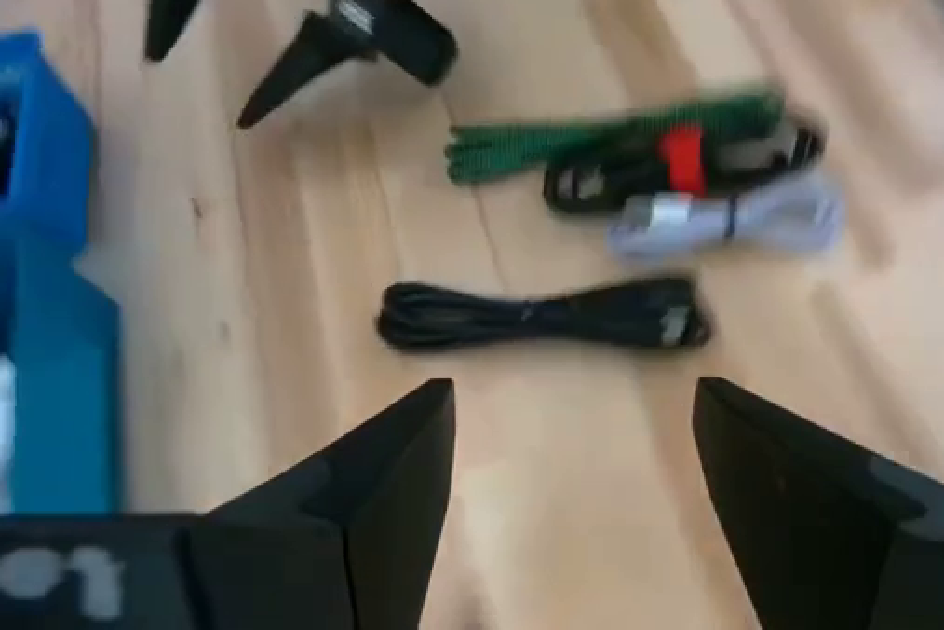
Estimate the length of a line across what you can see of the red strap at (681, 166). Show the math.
Actual size ≈ 2.8 cm
Opposite edges: (680, 129), (683, 192)
Apparent size = √((683 - 680)² + (192 - 129)²) = 63 px
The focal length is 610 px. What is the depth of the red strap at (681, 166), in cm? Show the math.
Distance from the camera = focal length · actual size / apparent size = 610 · 2.8 / 63 = 27.1 cm
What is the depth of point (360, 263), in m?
0.30
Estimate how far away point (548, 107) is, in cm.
31.9
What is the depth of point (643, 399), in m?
0.26
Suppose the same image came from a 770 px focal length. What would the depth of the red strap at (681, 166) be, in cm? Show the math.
Distance from the camera = focal length · actual size / apparent size = 770 · 2.8 / 63 = 34.2 cm
